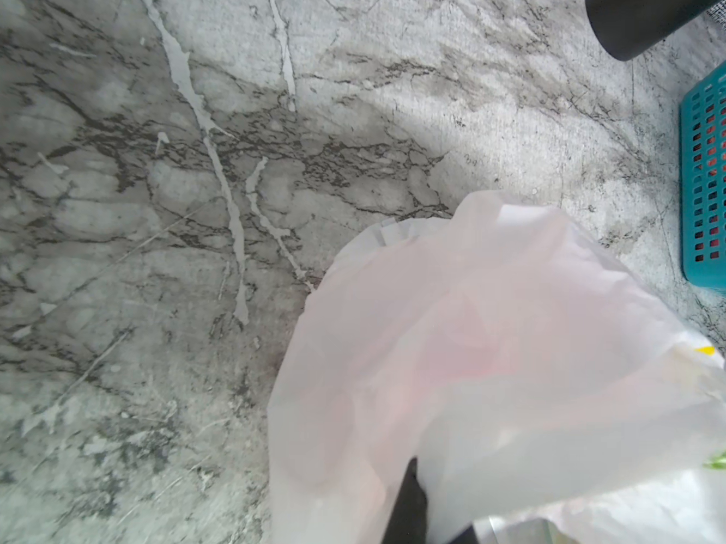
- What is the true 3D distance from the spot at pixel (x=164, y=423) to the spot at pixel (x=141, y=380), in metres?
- 0.019 m.
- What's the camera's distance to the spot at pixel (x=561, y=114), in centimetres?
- 26.3 cm.
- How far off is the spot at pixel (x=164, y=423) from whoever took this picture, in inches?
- 6.5 in.
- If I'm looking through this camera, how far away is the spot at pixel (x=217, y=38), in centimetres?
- 18.6 cm.
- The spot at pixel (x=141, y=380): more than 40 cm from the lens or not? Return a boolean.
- False
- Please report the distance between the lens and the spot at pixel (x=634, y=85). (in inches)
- 11.9 in.
